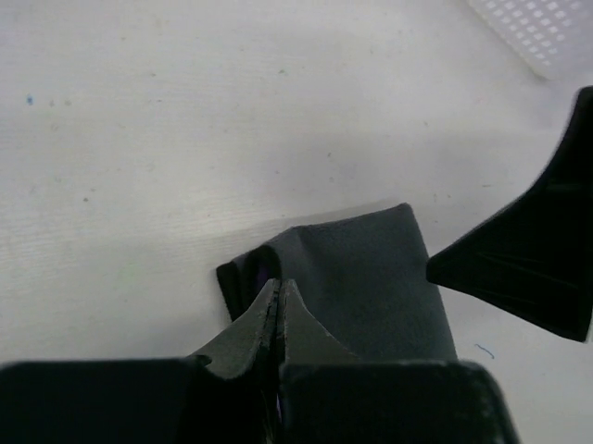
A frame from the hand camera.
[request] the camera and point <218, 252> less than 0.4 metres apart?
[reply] yep
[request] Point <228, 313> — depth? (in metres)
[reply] Somewhere near 0.224 metres.
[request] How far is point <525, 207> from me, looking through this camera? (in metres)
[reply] 0.150 metres from the camera.
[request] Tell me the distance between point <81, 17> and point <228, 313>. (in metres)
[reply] My estimate is 0.202 metres.
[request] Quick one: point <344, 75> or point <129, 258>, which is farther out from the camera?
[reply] Point <344, 75> sits farther back.
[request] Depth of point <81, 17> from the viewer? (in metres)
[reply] Estimated at 0.217 metres.
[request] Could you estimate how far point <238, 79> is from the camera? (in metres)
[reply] Approximately 0.251 metres.
